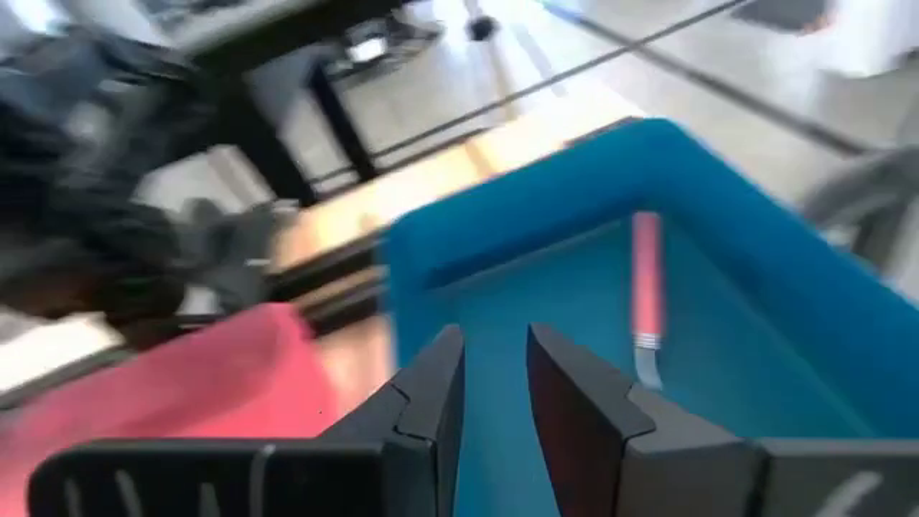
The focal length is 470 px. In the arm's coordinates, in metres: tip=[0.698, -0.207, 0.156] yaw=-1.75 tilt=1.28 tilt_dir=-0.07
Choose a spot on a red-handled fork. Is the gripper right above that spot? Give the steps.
Red-handled fork: pixel (645, 297)
Where the gripper would land: below the image
Gap right in the image ~ 0.056 m
Gap up in the image ~ 0.106 m
Image right, in the arm's axes = (cos(yaw), sin(yaw)) = (cos(-1.75), sin(-1.75)) = (-0.178, -0.984)
Image up, in the arm's axes = (-sin(yaw), cos(yaw)) = (0.984, -0.178)
Move = gap right * image right + gap up * image up = 0.056 * (-0.178, -0.984) + 0.106 * (0.984, -0.178) = (0.094, -0.074) m
New position = tip + move = (0.698, -0.207) + (0.094, -0.074) = (0.792, -0.281) m
Length of the move = sqrt(0.094**2 + (-0.074)**2) = 0.120 m
Lined up (within 0.02 m)? 0.120 >= 0.02, so no
